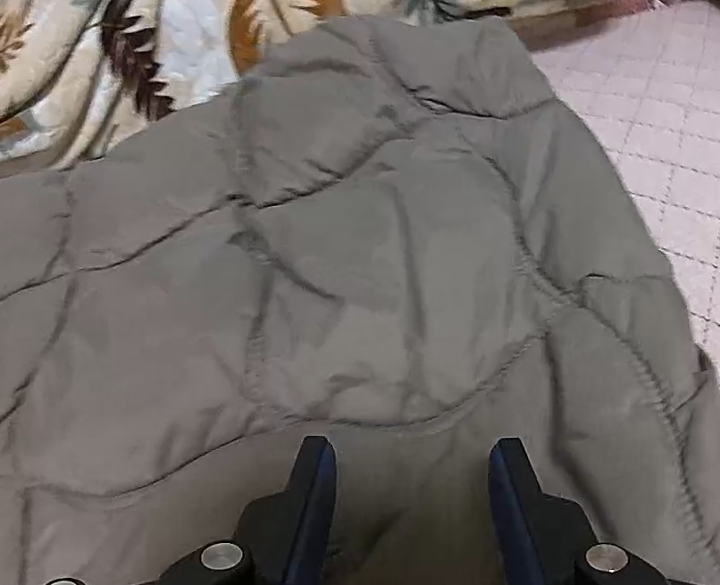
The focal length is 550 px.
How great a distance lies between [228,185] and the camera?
21.0cm

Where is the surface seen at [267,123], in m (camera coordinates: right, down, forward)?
(-0.038, -0.068, 0.213)

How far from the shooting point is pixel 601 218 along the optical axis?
0.524 feet

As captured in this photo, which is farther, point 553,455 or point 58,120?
point 58,120

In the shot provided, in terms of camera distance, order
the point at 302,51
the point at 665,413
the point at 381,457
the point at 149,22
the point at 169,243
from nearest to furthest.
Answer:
the point at 665,413
the point at 381,457
the point at 169,243
the point at 302,51
the point at 149,22

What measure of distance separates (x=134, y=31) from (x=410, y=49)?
32.2 centimetres

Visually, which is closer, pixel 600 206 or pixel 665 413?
pixel 665 413

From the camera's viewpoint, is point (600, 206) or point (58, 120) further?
point (58, 120)

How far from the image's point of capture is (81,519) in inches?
5.41

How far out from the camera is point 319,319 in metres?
0.163

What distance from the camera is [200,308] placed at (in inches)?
6.82

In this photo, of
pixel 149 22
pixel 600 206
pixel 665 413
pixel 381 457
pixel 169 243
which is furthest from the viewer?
pixel 149 22

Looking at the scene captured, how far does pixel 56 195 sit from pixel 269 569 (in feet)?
0.775

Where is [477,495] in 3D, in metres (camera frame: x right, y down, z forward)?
(0.028, 0.049, 0.124)

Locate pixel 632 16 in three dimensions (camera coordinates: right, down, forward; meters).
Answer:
(0.255, -0.270, 0.433)

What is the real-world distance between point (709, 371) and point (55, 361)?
0.692 ft

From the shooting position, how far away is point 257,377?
0.157m

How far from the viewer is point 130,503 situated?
0.138 meters

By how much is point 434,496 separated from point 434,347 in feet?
0.143

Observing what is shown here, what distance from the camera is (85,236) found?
22.2cm

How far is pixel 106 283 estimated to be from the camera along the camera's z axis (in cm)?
19.5

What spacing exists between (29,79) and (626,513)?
54.7 centimetres

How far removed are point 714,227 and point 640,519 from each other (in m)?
0.208
